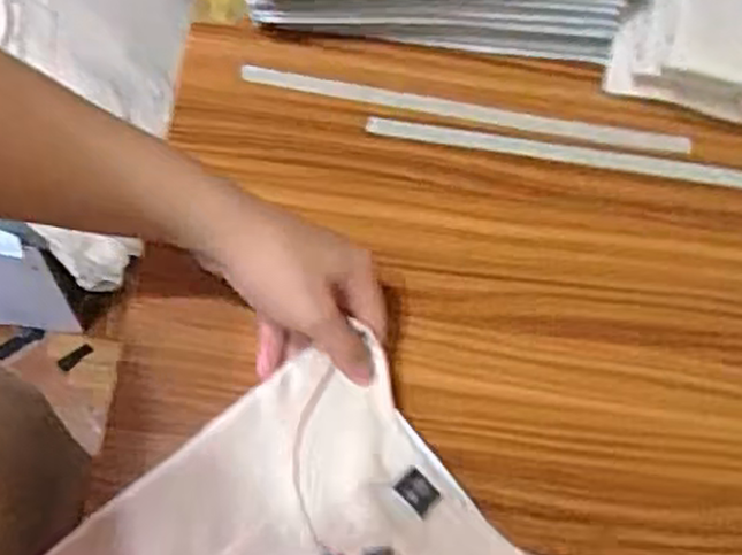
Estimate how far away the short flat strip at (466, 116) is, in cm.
62.5
